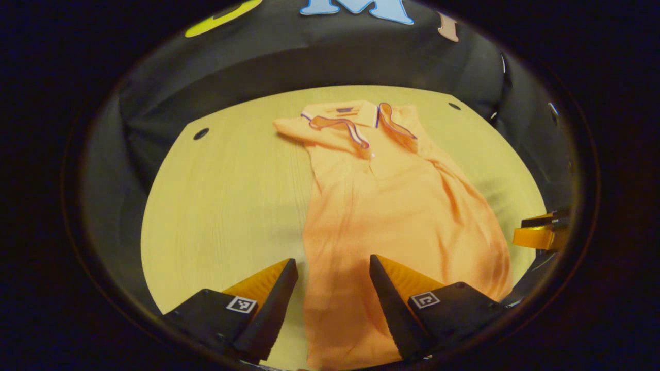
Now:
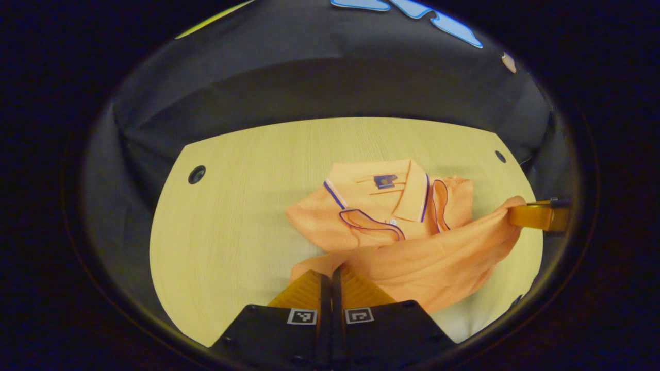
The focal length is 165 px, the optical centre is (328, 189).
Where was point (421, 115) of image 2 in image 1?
[379, 81]
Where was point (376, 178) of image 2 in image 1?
[338, 109]
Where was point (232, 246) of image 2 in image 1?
[222, 168]
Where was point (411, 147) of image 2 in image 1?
[370, 99]
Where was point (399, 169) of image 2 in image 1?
[355, 105]
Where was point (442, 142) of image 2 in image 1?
[400, 97]
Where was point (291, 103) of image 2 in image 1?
[274, 80]
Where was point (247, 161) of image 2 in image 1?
[241, 120]
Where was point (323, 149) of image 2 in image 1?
[300, 106]
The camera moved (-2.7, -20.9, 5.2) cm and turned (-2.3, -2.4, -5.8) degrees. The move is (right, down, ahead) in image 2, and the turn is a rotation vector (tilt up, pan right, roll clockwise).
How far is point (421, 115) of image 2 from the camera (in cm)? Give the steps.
In image 1: (379, 81)
Lens distortion: too large to triangulate
Depth by eye ≈ 41.1 cm
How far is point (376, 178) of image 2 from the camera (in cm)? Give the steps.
In image 1: (338, 109)
Lens distortion: too large to triangulate
Depth by eye ≈ 31.6 cm
